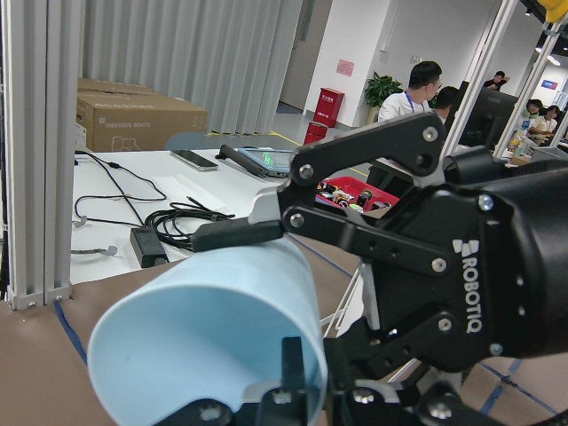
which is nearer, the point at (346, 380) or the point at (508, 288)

the point at (346, 380)

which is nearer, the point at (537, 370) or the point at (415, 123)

the point at (415, 123)

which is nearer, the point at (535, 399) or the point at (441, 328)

the point at (441, 328)

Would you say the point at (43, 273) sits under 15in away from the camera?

no

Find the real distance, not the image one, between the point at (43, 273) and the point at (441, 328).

19.3in

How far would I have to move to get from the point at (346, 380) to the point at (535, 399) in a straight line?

24.8in

